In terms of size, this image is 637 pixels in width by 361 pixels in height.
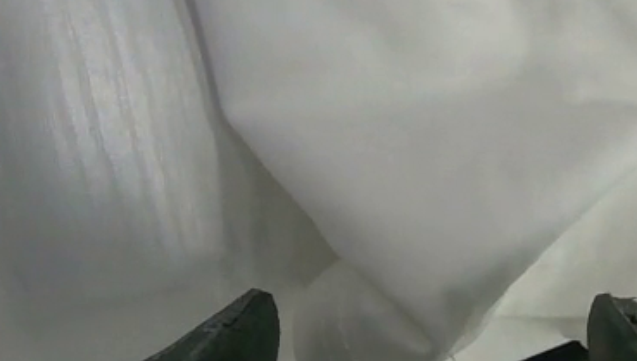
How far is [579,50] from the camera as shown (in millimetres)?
173

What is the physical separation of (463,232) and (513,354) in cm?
5.2

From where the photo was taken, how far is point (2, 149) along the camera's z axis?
0.479ft

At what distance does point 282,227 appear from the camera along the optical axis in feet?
0.546

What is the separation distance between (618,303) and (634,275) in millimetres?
64

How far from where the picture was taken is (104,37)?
150mm

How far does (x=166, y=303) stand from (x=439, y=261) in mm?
57

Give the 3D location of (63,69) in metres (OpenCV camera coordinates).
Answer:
(-0.045, -0.020, 0.148)

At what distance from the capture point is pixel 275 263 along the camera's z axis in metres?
0.167

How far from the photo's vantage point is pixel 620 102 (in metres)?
0.172

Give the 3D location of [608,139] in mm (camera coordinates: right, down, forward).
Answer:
(70, -10, 170)

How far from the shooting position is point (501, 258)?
16.3 centimetres

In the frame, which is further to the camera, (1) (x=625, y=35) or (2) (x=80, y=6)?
(1) (x=625, y=35)

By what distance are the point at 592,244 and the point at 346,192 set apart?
67 mm

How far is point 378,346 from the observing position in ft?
0.556

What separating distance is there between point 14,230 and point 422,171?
3.20 inches

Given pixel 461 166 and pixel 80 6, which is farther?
pixel 461 166

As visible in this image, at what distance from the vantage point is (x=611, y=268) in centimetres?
18.4

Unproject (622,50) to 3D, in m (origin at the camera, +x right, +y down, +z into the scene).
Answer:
(0.074, -0.032, 0.172)

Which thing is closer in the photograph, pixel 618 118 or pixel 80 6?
pixel 80 6

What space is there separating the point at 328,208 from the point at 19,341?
6.4 cm
